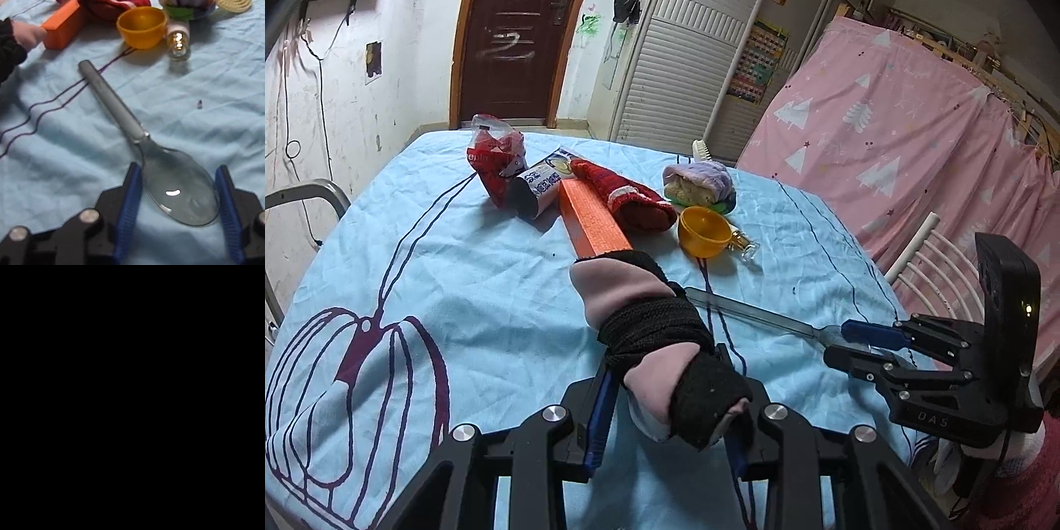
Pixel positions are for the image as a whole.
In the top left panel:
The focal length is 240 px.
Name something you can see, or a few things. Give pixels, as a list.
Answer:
- clear plastic spoon (174,181)

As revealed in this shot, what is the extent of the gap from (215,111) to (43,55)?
16.2cm

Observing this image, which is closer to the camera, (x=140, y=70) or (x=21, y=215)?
(x=21, y=215)

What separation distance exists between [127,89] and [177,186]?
0.264 feet

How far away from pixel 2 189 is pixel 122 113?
92mm

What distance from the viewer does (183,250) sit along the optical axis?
0.10 m

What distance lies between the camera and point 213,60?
0.18 metres

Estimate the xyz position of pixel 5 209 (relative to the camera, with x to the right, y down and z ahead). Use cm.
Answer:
(-7.8, 4.6, 12.6)

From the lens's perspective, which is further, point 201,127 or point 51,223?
point 201,127

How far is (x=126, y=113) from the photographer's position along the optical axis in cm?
14.7

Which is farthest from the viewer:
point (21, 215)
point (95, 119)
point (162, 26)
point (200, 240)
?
point (162, 26)

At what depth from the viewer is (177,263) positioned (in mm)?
99

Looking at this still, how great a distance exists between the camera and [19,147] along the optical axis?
0.15 metres

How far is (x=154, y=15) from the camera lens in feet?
0.62

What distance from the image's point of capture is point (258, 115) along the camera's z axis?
0.14 metres

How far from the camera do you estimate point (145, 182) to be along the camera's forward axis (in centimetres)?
12.3

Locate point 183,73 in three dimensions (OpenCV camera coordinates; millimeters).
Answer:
(37, -43, 171)

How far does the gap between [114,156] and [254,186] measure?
79mm
